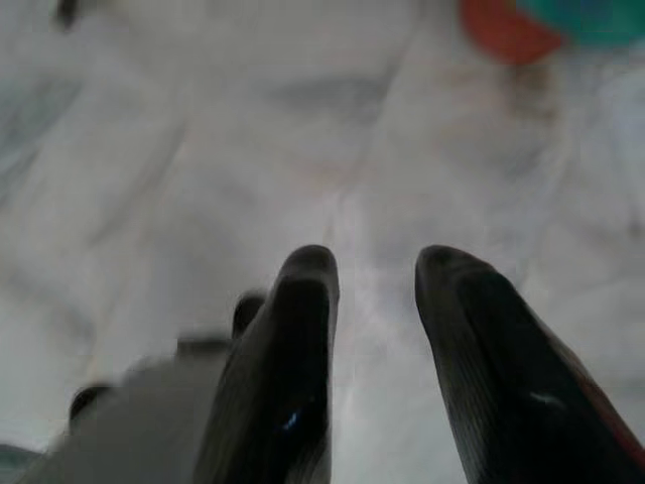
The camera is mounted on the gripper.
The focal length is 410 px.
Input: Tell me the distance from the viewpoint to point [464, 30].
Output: Somewhere near 81.4 centimetres.
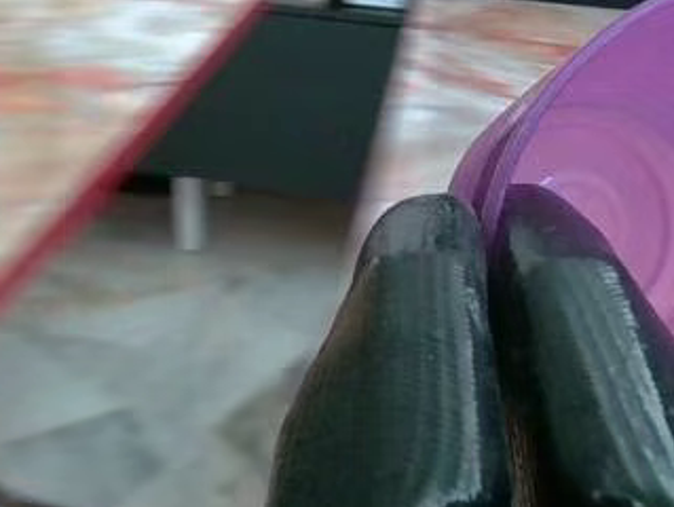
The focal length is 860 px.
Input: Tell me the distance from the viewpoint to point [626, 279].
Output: Somewhere near 7.3 centimetres.
